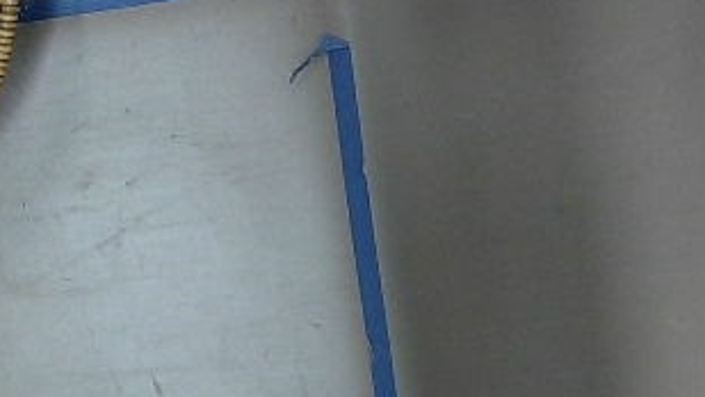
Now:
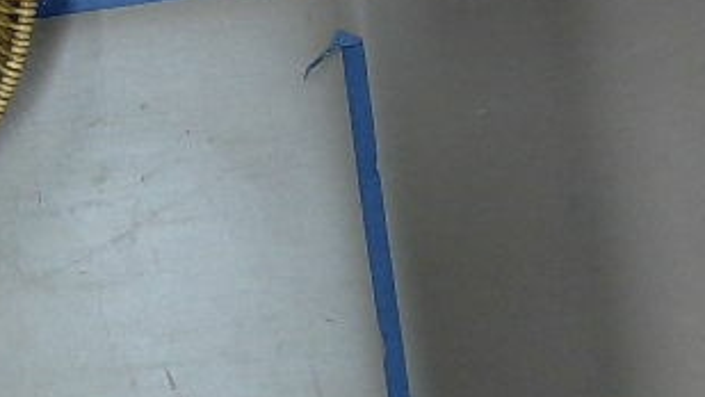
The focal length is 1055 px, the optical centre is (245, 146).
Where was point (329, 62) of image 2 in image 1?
[315, 66]
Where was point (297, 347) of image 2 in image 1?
[284, 353]
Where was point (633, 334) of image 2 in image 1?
[621, 338]
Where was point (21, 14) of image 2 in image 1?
[3, 19]
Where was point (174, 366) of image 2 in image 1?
[160, 372]
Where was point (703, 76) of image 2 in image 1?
[691, 79]
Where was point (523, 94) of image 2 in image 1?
[510, 98]
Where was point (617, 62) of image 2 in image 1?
[604, 65]
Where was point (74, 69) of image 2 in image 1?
[57, 73]
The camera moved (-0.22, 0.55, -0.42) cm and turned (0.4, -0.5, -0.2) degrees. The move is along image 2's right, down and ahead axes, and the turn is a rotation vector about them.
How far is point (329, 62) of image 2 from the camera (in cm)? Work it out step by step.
Same point in image 1: (315, 66)
Lens distortion: small
With the camera's turn undone = (315, 66) rotated by (-0.4, 0.5, 0.2) degrees = (324, 74)
Shift in y = 74 - 62 = 12 px
Pixels from centre = 74 - 146 = -72 px
Depth = (focal length · move down - pixels from centre · move ahead) / shift = (1055 · 0.55 - (-72) · (-0.42)) / 12 = (580.25 - 30.24) / 12 = 550.01 / 12 = 45.8 cm
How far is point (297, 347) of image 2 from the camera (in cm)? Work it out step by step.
Same point in image 1: (284, 353)
Lens distortion: small
With the camera's turn undone = (284, 353) rotated by (-0.4, 0.5, 0.2) degrees = (293, 361)
Shift in y = 361 - 347 = 14 px
Pixels from centre = 361 - 146 = 215 px
Depth = (focal length · move down - pixels from centre · move ahead) / shift = (1055 · 0.55 - 215 · (-0.42)) / 14 = (580.25 - (-90.3)) / 14 = 670.55 / 14 = 47.9 cm
